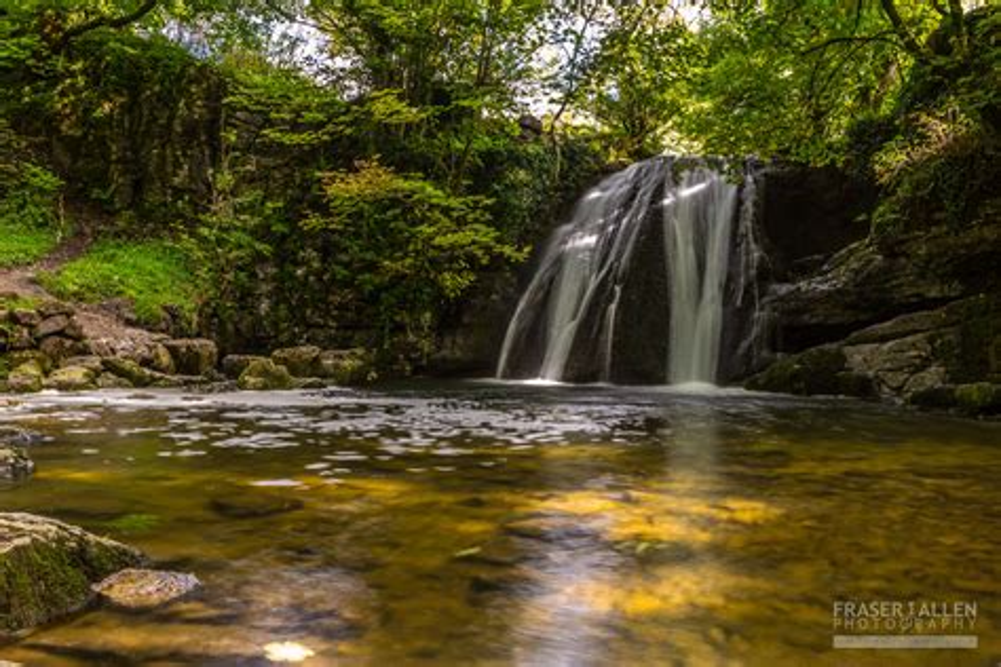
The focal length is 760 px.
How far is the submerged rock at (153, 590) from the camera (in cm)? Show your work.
Edges: (92, 586), (199, 586)
Actual size ≈ 37.1 cm
Apparent size = 199 - 92 = 107 px
Distance from the camera = focal length * actual size / apparent size = 760 * 37.1 / 107 = 263.5 cm
